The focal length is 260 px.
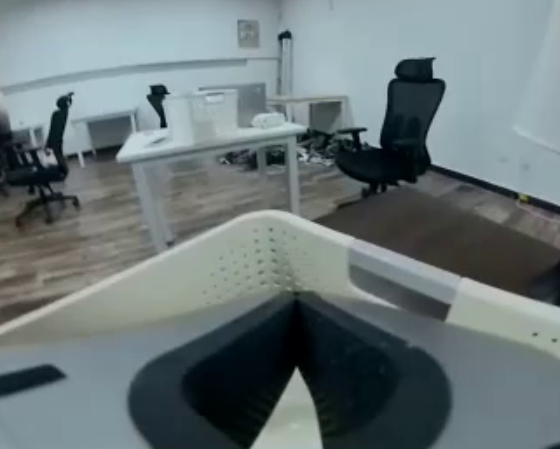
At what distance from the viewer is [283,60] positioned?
4340mm

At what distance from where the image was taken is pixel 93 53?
328.1 cm

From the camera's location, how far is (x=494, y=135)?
1809mm

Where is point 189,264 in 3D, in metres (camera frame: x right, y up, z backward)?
(-0.065, -0.030, -0.189)

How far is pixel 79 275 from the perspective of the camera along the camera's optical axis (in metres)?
1.518

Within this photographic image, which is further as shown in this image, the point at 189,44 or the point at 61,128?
the point at 189,44

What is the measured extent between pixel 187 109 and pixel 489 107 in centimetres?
243.1

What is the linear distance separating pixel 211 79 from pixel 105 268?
4.076 meters

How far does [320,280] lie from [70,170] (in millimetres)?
4456

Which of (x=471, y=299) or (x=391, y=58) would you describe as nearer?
(x=471, y=299)

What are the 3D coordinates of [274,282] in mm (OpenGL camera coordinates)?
(-5, -51, -236)

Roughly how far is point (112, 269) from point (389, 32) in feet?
11.458

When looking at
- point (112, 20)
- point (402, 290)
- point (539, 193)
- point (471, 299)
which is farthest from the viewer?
point (112, 20)

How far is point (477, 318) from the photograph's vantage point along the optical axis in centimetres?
12.0

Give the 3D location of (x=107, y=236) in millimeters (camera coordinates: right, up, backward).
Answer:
(-1340, -144, -1897)

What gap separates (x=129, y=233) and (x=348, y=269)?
2.142m

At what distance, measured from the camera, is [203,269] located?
19.8 centimetres

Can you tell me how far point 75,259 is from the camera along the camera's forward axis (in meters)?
1.646

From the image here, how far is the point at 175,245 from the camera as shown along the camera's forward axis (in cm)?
181.5

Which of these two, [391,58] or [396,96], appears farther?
[391,58]

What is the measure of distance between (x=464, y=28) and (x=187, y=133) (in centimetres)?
254.0

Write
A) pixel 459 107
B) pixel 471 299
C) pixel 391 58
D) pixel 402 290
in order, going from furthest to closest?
pixel 391 58
pixel 459 107
pixel 402 290
pixel 471 299

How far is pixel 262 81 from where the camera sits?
476.2 centimetres
